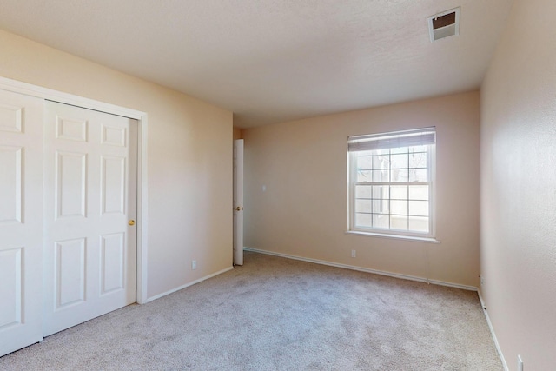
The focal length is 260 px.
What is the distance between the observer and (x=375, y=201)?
412 centimetres

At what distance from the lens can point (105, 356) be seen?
2.03 metres

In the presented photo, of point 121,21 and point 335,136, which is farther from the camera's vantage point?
point 335,136

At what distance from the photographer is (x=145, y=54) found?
239 centimetres

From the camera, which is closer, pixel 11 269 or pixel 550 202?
pixel 550 202

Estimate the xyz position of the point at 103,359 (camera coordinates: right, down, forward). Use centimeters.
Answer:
(-132, 132, 199)

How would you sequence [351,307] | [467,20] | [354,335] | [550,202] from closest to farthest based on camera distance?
[550,202] → [467,20] → [354,335] → [351,307]

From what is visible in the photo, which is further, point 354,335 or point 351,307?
point 351,307

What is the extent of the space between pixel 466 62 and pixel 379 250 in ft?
8.49

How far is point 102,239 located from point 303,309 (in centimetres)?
221

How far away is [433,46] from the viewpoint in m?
2.26

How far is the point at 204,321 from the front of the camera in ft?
8.34

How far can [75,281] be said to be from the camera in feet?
8.17

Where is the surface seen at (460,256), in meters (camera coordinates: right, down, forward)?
(2.34, 0.92, 3.39)

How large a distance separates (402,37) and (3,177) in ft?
10.9

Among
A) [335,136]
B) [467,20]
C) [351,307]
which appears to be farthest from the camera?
[335,136]

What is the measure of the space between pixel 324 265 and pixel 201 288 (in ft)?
6.60

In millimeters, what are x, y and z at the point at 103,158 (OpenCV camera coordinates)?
(-1779, -275, 2691)

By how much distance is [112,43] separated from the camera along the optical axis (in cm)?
222

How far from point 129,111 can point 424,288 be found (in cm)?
412

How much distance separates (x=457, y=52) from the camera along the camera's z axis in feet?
7.72

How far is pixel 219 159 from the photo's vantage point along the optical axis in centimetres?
402

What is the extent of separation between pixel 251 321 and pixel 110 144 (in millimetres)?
2300
